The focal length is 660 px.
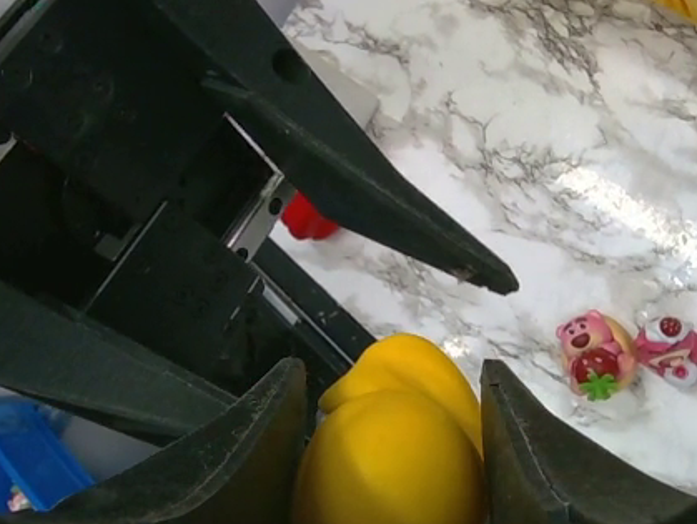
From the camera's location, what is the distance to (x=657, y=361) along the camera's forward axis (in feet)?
1.344

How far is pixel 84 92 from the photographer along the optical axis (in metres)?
0.158

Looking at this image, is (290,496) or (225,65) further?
(225,65)

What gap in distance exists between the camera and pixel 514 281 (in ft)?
0.563

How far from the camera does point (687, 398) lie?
431 millimetres

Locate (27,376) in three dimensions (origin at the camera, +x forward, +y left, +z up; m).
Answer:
(0.144, 0.067, -0.024)

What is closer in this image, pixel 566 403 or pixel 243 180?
pixel 243 180

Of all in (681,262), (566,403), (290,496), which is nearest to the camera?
(290,496)

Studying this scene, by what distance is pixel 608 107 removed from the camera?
1.660 feet

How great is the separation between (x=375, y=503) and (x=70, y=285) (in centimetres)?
10.9

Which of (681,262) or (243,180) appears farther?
(681,262)

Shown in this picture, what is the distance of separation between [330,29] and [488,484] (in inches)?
26.39

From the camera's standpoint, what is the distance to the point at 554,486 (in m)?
0.073

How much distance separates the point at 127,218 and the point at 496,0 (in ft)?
1.660

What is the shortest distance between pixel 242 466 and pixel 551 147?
49.3cm

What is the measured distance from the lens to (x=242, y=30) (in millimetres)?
160

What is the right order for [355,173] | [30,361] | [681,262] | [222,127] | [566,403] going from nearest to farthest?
[30,361] → [355,173] → [222,127] → [681,262] → [566,403]

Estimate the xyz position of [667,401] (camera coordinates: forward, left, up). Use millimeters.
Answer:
(439, -227, -99)

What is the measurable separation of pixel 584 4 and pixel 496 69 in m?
0.090

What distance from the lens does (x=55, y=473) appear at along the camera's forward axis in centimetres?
65.8

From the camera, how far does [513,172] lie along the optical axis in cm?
54.6

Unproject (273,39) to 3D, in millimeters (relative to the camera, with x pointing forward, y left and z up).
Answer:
(163, 18, 54)

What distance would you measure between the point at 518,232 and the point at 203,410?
422 millimetres
